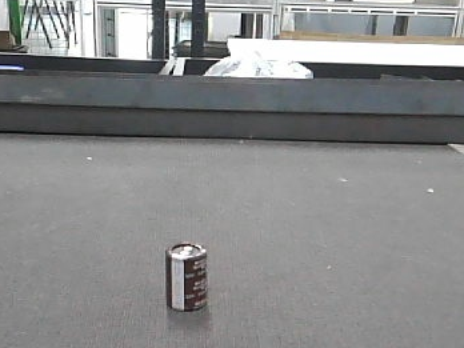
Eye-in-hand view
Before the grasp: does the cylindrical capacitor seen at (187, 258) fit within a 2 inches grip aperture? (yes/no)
Yes.
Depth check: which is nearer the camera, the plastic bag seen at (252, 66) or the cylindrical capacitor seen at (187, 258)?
The cylindrical capacitor.
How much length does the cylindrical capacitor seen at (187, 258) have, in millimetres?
48 millimetres.
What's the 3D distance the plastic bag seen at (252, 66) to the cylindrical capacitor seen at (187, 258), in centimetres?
127.7 centimetres.
